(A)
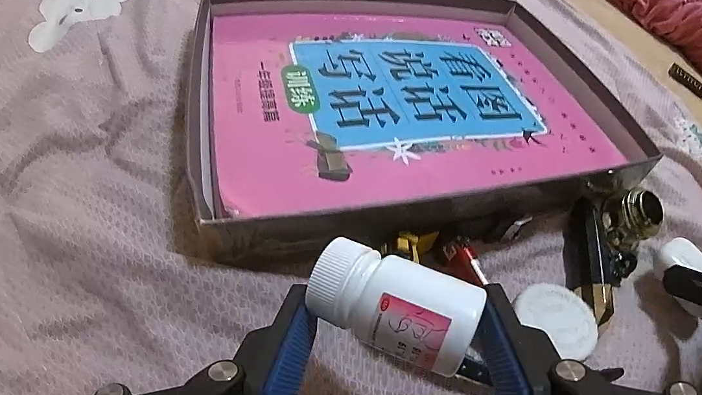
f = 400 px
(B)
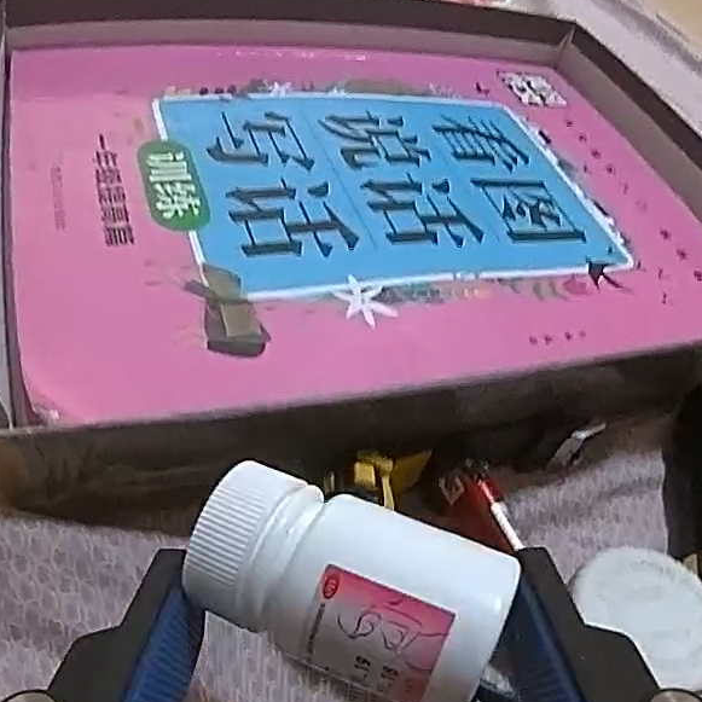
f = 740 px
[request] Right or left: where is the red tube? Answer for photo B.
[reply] right
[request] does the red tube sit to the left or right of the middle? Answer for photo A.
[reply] right
